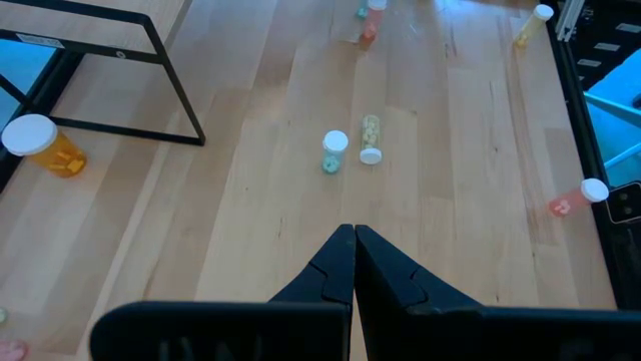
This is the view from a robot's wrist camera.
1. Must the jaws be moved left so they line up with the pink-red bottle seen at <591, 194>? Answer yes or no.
No
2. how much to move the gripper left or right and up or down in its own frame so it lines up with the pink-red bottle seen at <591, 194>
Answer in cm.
29.2 right, 7.8 down
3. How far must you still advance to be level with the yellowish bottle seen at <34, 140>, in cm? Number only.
22.0
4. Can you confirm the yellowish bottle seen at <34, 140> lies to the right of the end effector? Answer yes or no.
No
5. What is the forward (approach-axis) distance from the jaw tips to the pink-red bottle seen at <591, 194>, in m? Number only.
0.241
